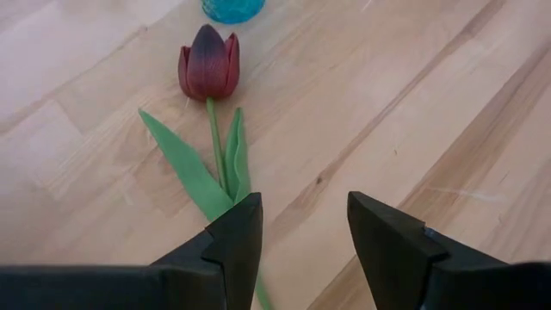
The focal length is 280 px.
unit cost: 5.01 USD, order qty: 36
Prompt: Is the distance from the camera to pixel (274, 41) greater than the distance to the dark red tulip seen at (207, 70)? Yes or no?
Response: yes

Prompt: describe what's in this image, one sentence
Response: A dark red tulip with a green stem and leaves lies on a light wooden surface in front of a black two-finger gripper, with part of a blue object at the top edge.

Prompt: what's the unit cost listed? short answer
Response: 5.01 USD

Prompt: checking depth order, pixel (232, 290) or pixel (314, 245) nearer the camera? Reply in plain English.
Response: Pixel (232, 290), by the look of it.

Prompt: Please report the distance between the lens and pixel (86, 119). Reply in plain English.
Response: Approximately 20.3 cm.

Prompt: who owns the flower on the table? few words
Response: Can't tell from the photo.

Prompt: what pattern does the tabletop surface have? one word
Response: Woodgrain

